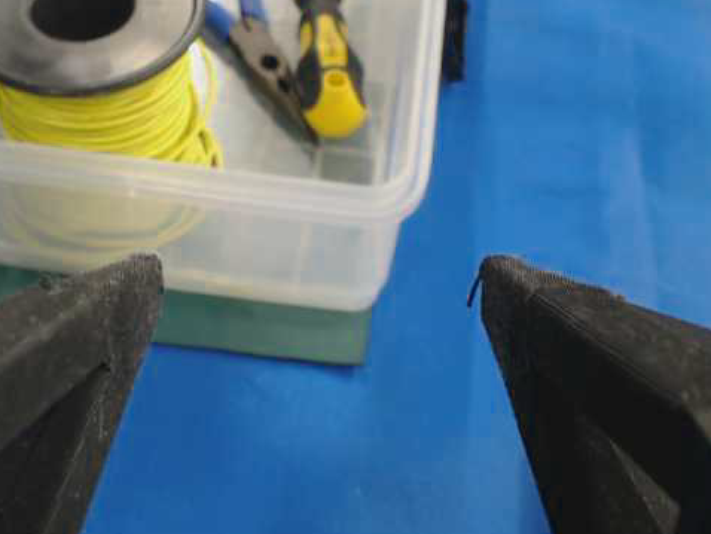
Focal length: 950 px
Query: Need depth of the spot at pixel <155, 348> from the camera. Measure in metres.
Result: Somewhere near 0.33 m.
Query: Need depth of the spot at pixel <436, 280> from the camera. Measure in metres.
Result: Somewhere near 0.36 m.
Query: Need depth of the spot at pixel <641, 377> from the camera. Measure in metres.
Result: Somewhere near 0.10 m.
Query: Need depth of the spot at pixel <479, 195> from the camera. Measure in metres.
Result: Somewhere near 0.38 m.
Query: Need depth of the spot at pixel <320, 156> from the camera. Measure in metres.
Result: Somewhere near 0.38 m.
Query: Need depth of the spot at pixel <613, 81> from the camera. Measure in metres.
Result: Somewhere near 0.43 m.
